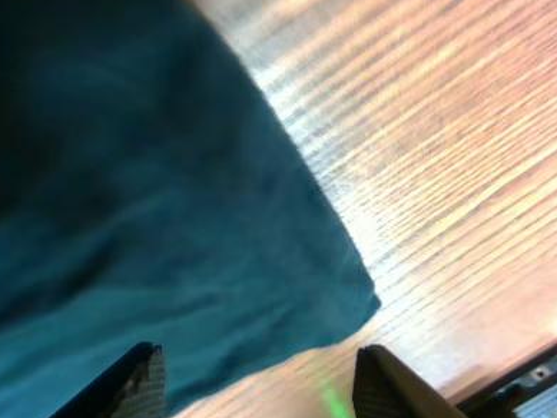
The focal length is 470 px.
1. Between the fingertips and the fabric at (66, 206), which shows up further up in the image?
the fabric at (66, 206)
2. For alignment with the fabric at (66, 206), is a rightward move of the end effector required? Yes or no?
no
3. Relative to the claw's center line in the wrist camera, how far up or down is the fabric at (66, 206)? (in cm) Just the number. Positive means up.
+2.8
